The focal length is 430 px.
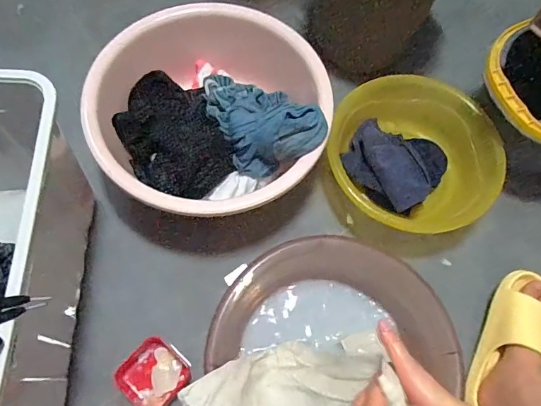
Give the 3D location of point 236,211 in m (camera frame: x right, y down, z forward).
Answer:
(-0.052, 0.012, 0.652)

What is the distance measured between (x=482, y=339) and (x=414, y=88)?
0.426 m

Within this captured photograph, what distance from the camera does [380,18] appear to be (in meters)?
0.869

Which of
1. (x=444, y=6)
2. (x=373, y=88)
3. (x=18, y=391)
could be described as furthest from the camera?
(x=444, y=6)

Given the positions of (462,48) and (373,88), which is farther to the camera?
(462,48)

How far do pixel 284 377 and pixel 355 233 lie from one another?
299mm

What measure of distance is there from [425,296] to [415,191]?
20.4 centimetres

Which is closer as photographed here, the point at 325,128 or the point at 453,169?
the point at 325,128

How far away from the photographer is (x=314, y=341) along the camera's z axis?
677mm

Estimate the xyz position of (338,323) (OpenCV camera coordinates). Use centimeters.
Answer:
(11.0, 19.6, 69.3)

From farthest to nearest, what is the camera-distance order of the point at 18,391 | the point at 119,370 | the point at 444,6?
1. the point at 444,6
2. the point at 119,370
3. the point at 18,391

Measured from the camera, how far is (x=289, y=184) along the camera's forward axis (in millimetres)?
658

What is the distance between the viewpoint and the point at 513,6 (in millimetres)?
1003

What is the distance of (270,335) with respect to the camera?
68.0 cm

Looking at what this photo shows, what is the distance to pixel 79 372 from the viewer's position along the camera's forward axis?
643 mm

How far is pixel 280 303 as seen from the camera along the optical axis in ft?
2.277

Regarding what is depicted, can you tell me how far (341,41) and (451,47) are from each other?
1.359ft

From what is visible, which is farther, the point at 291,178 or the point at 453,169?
the point at 453,169

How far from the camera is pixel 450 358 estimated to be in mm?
606

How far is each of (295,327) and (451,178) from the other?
375 millimetres

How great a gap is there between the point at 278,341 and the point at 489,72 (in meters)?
0.557

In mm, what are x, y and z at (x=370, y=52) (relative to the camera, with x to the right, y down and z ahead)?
(217, -325, 922)

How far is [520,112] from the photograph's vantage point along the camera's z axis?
0.672 m
